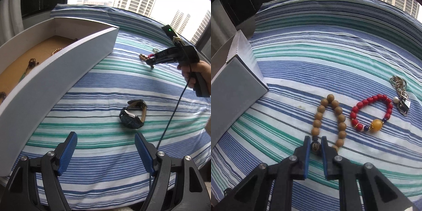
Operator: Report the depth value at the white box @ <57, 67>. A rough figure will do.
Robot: Judging by eye, the white box @ <57, 67> is 0.14 metres from the camera.
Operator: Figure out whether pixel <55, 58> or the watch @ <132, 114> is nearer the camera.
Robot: In this photo, of the watch @ <132, 114> and pixel <55, 58>, the one closer to the camera is pixel <55, 58>.
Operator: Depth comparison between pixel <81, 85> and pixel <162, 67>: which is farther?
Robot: Of pixel <81, 85> and pixel <162, 67>, the camera is farther from pixel <162, 67>.
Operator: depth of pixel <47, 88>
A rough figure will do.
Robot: The distance from the camera to pixel <47, 88> is 0.15 metres.
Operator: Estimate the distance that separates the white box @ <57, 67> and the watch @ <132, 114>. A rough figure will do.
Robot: The white box @ <57, 67> and the watch @ <132, 114> are 0.16 metres apart.
